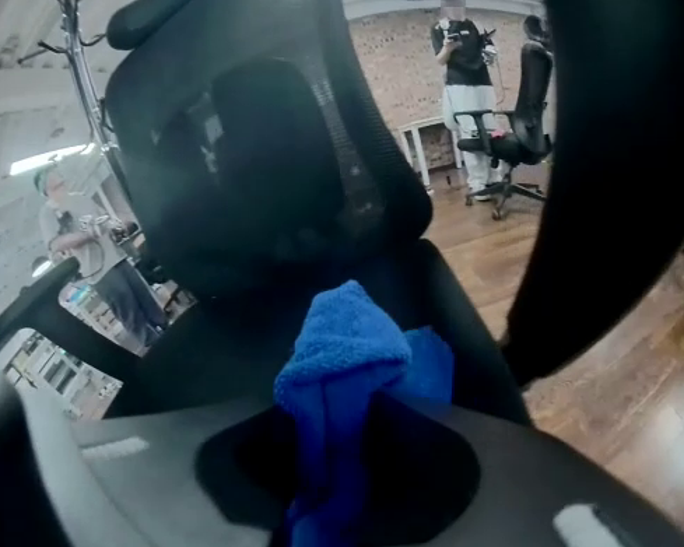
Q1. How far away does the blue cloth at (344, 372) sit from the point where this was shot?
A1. 75 millimetres

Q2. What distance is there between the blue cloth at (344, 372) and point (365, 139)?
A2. 241 millimetres

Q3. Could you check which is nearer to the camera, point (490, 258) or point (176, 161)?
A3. Point (176, 161)

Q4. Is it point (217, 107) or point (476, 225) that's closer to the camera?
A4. Point (217, 107)

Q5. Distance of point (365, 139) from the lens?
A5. 220 millimetres

